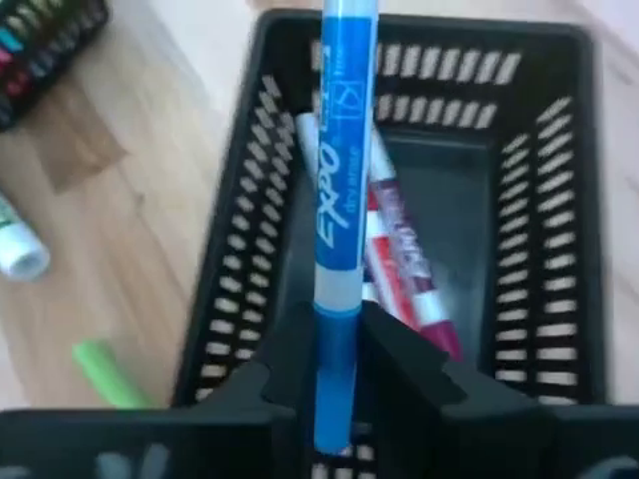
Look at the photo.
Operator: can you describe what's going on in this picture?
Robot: a dark gripper is holding a blue expo dry erase marker over a black slotted basket with a few other markers in it, on a wood-look surface.
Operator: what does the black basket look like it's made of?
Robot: it looks like it's made of plastic.
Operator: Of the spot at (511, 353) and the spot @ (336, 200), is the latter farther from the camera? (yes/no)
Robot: No
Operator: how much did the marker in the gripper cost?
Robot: i can't tell what it cost from the photo.
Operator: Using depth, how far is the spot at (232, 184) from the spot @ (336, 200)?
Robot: I get 0.061 metres.
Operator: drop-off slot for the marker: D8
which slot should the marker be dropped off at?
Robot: slot D8
